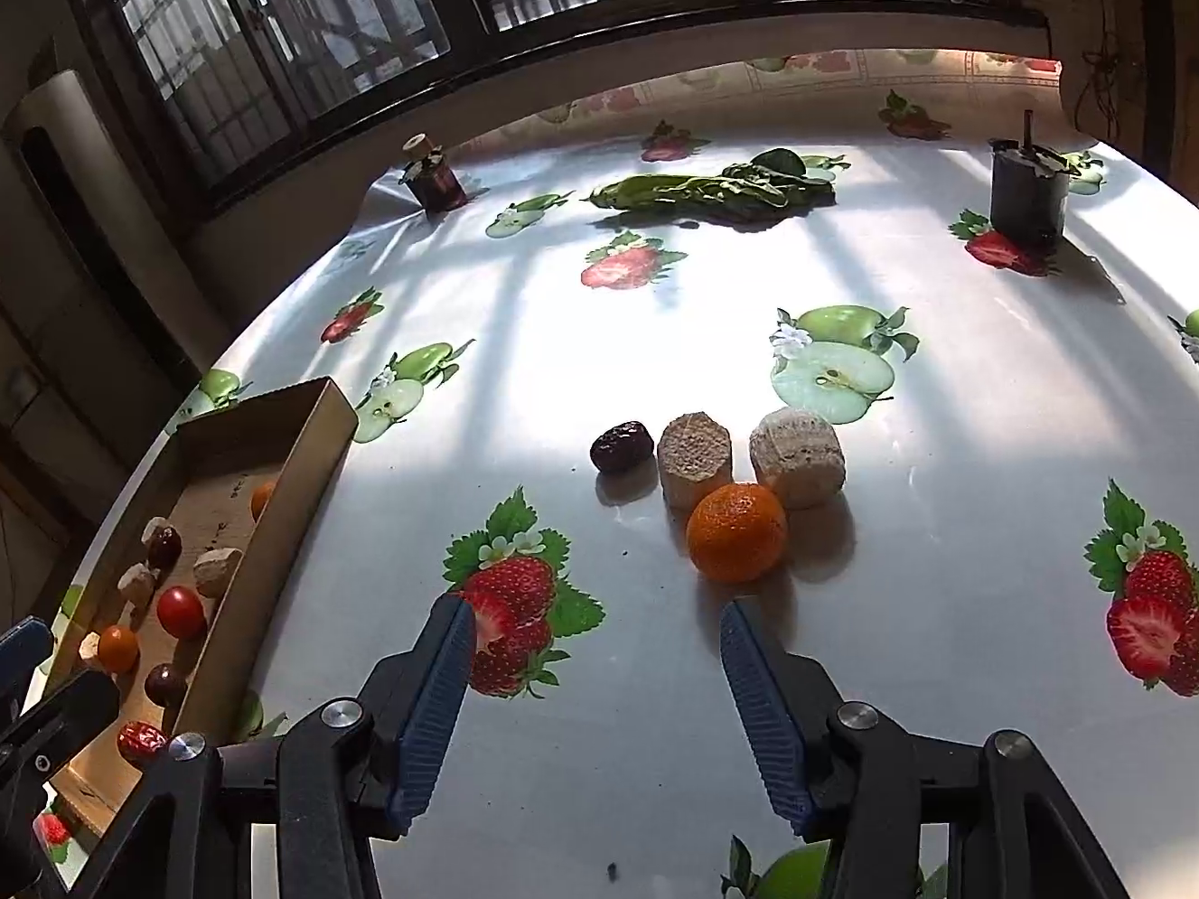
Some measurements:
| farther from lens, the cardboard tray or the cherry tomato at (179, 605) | The cardboard tray |
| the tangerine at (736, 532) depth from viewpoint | 7 inches |
